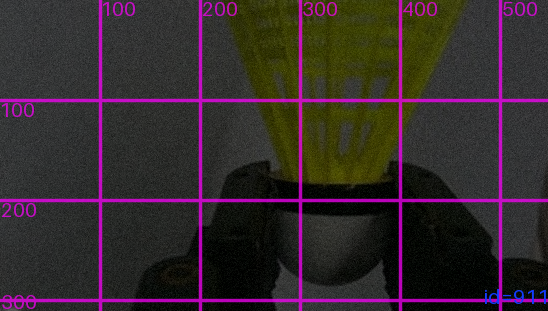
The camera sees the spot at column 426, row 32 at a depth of 8.1 centimeters.
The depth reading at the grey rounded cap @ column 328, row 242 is 8.8 centimeters.
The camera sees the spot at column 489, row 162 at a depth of 24.4 centimeters.
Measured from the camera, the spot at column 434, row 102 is 24.7 centimeters away.
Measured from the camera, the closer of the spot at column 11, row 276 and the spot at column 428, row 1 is the spot at column 428, row 1.
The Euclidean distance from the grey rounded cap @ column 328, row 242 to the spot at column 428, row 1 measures 4.7 centimeters.
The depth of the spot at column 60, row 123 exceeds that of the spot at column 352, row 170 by 13.8 centimeters.
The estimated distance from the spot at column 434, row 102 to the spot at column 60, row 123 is 19.1 centimeters.
